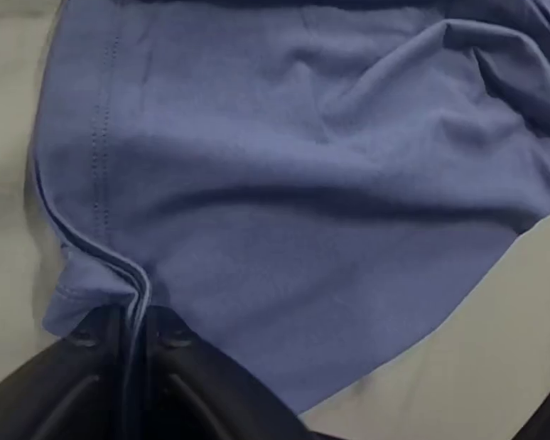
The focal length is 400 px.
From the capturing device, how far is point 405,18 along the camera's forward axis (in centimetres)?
21.4

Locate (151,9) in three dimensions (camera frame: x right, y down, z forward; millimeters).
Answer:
(-43, -79, 132)

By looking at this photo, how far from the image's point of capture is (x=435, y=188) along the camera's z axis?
7.47 inches

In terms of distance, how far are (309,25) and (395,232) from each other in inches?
3.92

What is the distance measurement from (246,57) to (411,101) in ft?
0.31

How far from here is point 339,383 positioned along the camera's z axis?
0.17 meters

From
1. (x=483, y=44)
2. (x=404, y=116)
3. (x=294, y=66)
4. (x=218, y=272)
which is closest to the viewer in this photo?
(x=218, y=272)

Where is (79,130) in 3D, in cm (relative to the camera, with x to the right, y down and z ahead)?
(-5.9, -2.7, 11.0)

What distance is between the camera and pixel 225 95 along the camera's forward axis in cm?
14.2

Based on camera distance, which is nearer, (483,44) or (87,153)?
(87,153)

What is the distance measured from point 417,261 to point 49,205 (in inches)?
6.41

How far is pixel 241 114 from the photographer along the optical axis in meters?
0.14

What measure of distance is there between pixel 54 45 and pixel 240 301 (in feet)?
0.35

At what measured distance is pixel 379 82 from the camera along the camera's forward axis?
0.600 ft

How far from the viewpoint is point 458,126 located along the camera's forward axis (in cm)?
20.8

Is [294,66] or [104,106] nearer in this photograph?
[104,106]

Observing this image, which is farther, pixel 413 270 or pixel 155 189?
pixel 413 270

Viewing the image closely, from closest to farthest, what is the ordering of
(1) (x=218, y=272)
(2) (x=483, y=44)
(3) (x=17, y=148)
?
(3) (x=17, y=148), (1) (x=218, y=272), (2) (x=483, y=44)

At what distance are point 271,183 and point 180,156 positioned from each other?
1.36 inches

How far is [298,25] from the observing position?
16.8 cm

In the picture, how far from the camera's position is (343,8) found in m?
0.19

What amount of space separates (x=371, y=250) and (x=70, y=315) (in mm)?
122

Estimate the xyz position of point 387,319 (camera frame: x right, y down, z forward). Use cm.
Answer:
(5.2, 4.5, 18.1)
